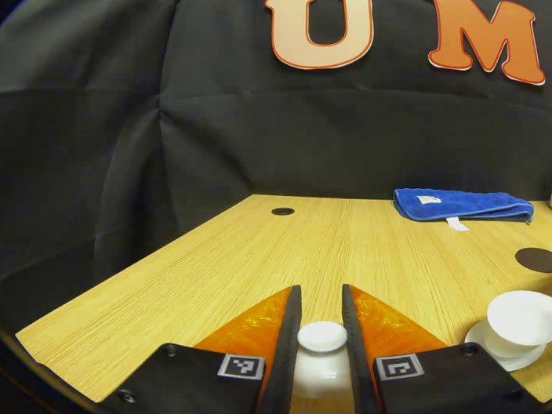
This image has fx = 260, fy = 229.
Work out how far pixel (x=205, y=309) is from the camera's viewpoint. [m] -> 0.252 m.
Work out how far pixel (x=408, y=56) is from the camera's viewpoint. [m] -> 0.433 m.
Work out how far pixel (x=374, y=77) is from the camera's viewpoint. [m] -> 0.491 m.
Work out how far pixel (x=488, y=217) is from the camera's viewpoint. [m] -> 0.411 m.
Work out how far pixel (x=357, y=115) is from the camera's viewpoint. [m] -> 0.552 m.
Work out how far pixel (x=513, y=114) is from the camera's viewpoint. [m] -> 0.362 m.
